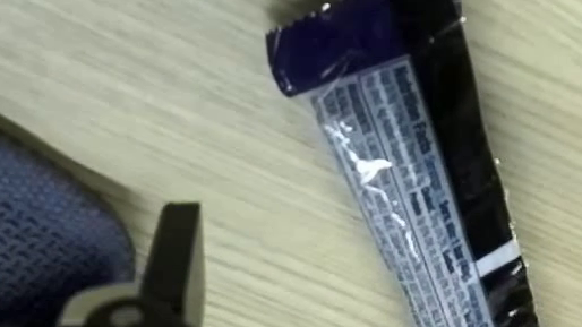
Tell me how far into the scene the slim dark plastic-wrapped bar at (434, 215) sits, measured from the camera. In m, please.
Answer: around 0.210 m
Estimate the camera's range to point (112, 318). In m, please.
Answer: around 0.112 m
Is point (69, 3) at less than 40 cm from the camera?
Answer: yes
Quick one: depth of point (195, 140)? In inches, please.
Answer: around 8.5 in
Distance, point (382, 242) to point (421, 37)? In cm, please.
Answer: around 5.8 cm
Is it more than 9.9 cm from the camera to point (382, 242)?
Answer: yes
